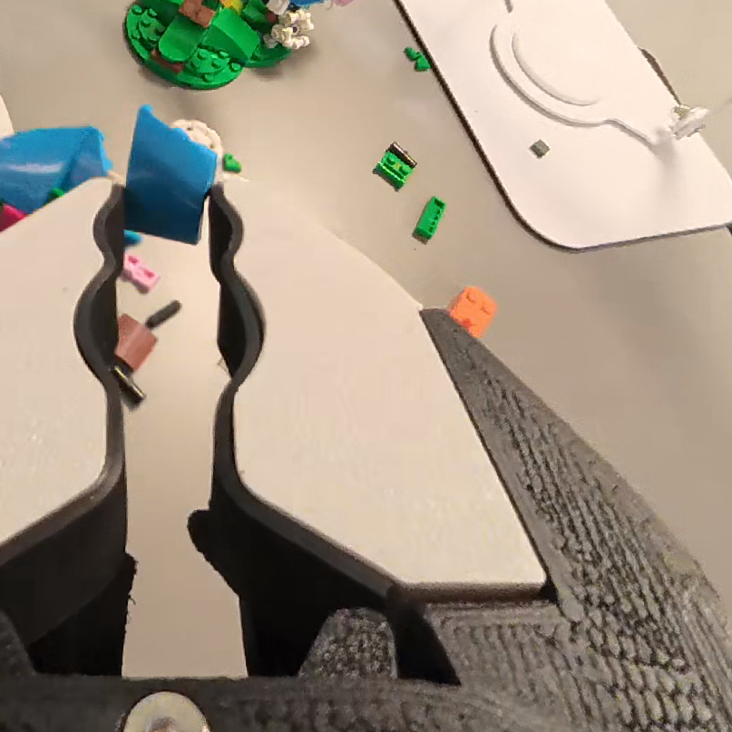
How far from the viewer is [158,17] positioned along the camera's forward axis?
32.3cm

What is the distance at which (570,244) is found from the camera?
0.399 metres

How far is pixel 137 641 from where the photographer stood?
0.237m

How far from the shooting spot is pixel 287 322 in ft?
0.309

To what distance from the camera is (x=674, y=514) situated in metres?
0.368

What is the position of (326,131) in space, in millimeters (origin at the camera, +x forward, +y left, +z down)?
(356, 20, -117)

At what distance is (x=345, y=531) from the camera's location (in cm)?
7.3

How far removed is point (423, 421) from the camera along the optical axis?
8.6 centimetres

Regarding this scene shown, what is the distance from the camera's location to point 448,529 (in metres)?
0.076

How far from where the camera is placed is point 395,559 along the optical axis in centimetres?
7.3
